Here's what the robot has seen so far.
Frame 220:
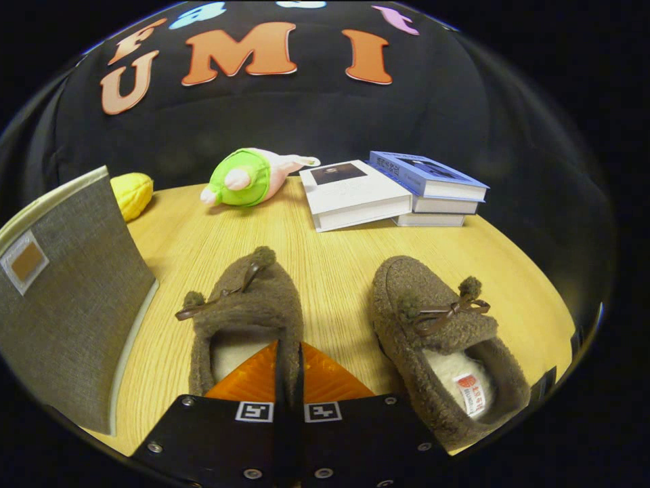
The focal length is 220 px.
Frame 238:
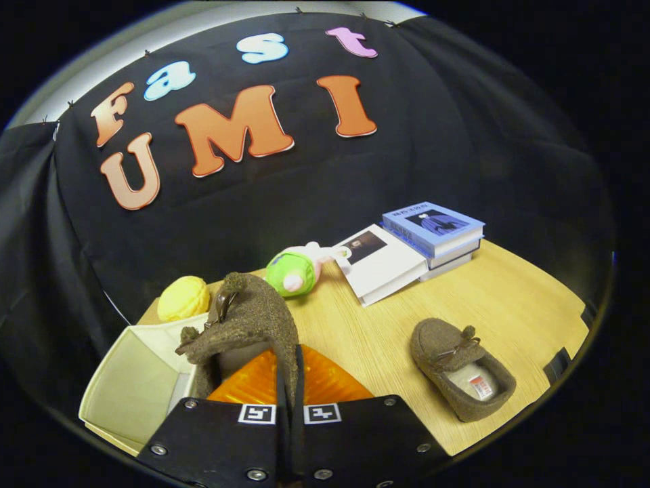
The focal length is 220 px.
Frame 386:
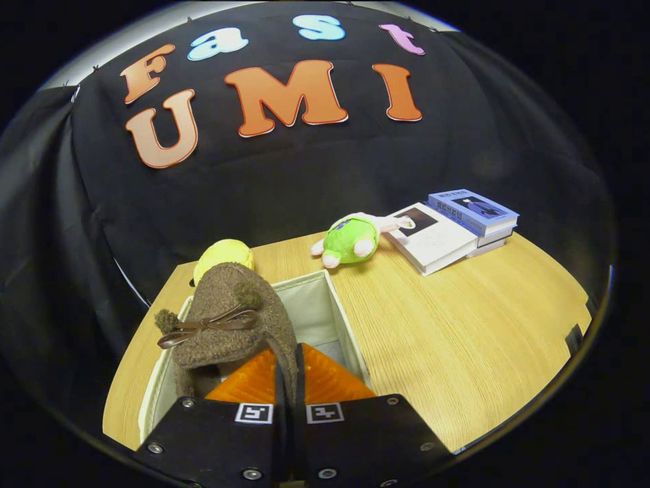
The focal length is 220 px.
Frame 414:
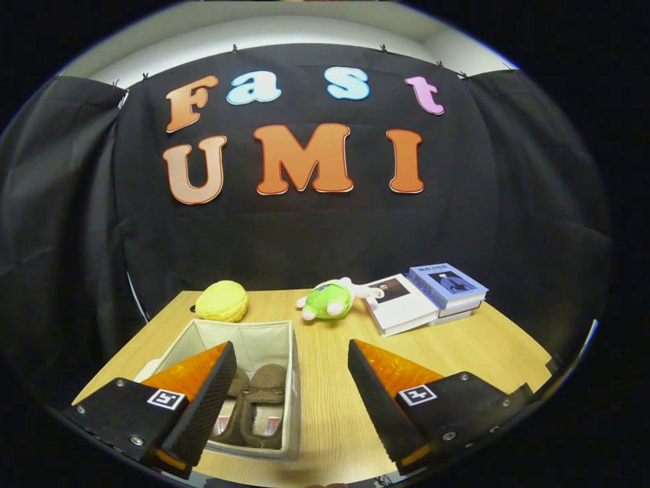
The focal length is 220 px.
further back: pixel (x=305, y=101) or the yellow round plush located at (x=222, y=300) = pixel (x=305, y=101)
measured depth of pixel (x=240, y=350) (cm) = 34
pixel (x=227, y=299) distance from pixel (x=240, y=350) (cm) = 23
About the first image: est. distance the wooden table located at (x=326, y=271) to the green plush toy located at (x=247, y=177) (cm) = 22
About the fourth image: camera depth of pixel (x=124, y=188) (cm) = 67
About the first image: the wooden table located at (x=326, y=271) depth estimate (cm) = 26
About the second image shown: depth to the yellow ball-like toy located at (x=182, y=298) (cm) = 44
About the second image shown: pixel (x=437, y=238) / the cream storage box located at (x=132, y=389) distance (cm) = 62
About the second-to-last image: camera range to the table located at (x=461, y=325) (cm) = 30
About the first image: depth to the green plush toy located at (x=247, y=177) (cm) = 33
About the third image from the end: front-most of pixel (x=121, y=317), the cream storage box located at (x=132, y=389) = cream storage box located at (x=132, y=389)
